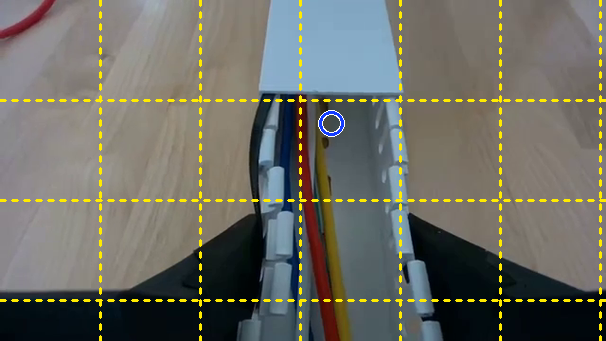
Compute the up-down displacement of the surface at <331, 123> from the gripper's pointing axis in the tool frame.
2.5 cm up.
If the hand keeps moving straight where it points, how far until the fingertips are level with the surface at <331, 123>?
6.5 cm.
